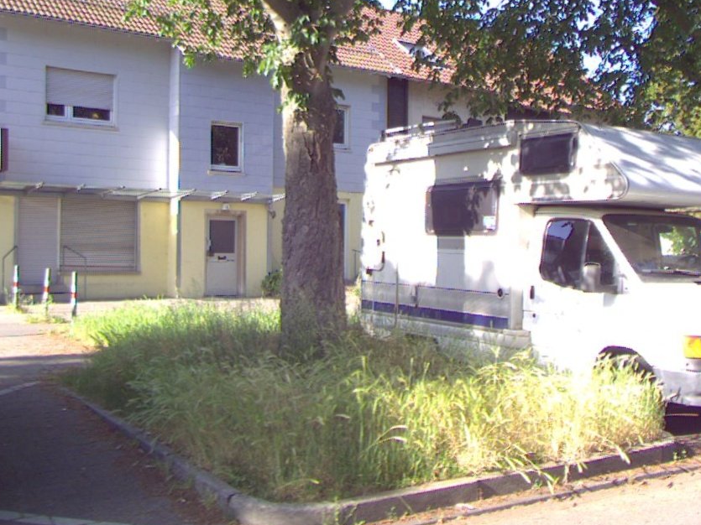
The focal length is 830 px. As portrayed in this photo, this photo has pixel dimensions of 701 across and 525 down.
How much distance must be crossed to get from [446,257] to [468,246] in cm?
39

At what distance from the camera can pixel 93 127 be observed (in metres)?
20.4

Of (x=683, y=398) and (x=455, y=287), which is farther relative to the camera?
(x=455, y=287)

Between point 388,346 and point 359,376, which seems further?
point 388,346

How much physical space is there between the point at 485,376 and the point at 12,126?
15.9 m

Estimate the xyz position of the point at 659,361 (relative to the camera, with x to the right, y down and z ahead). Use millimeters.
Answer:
(2525, 781, 6867)

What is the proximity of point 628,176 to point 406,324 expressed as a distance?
3.36 metres

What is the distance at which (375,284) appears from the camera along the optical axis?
10.3m

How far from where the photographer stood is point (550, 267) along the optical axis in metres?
8.24

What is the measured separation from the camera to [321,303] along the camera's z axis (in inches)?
306

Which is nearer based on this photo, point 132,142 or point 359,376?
point 359,376

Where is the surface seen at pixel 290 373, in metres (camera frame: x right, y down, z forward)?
(-0.47, 0.83, 6.46)

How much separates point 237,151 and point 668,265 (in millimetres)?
16385

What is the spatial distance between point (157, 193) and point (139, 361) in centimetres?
1458

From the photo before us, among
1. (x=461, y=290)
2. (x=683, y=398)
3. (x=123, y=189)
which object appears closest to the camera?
(x=683, y=398)

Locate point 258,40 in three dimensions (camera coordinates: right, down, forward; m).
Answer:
(-0.83, -1.93, 7.40)

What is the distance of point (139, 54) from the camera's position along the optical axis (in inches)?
829

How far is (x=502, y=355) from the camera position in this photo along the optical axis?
7579 millimetres

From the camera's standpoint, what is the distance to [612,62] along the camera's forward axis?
16.8 metres

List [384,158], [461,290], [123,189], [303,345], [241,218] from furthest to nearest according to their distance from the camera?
1. [241,218]
2. [123,189]
3. [384,158]
4. [461,290]
5. [303,345]

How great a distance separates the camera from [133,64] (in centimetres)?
2096

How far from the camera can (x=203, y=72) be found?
2151 centimetres

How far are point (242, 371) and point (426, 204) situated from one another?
369 centimetres
